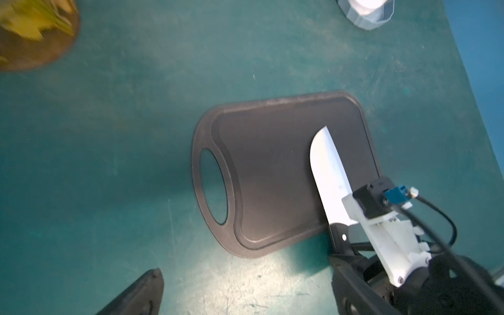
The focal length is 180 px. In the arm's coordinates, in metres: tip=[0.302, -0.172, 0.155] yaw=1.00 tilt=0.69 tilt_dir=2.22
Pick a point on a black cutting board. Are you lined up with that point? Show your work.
Black cutting board: at (258, 136)
Where the gripper would land if lowered vertically: (220, 227)
Offset right in the image ≈ 0.052 m
Offset up in the image ≈ 0.117 m
Image right, in the arm's axes = (cos(yaw), sin(yaw)) = (cos(1.00), sin(1.00)) = (0.540, 0.841)
Image up, in the arm's axes = (-sin(yaw), cos(yaw)) = (-0.841, 0.540)
Move = offset right * image right + offset up * image up = 0.052 * (0.540, 0.841) + 0.117 * (-0.841, 0.540) = (-0.070, 0.107) m
New position = tip + move = (0.302, -0.172) + (-0.070, 0.107) = (0.232, -0.065) m
Length of the move = sqrt((-0.070)^2 + 0.107^2) = 0.128 m
Lined up (within 0.02 m)? 0.128 >= 0.02, so no
